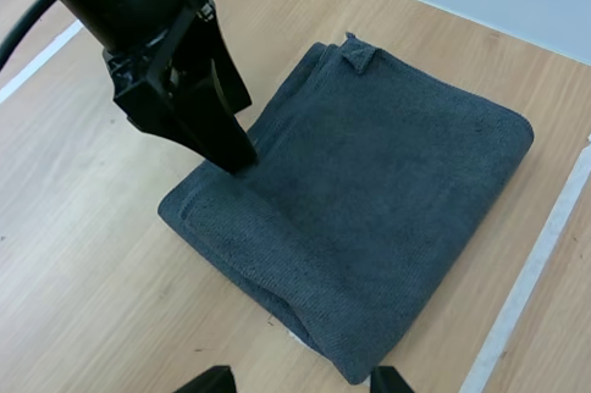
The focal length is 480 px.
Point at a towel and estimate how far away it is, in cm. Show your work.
Position in the image: (379, 175)
Endpoints: (255, 300), (442, 83)
Size in the image = sqrt((442 - 255)^2 + (300 - 83)^2) = 286 px
Real size ≈ 20.8 cm
Distance = focal length * real size / size in the image = 480 * 20.8 / 286 = 34.9 cm
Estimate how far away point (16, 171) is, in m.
0.367
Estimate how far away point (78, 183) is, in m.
0.359
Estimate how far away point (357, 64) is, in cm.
35.3
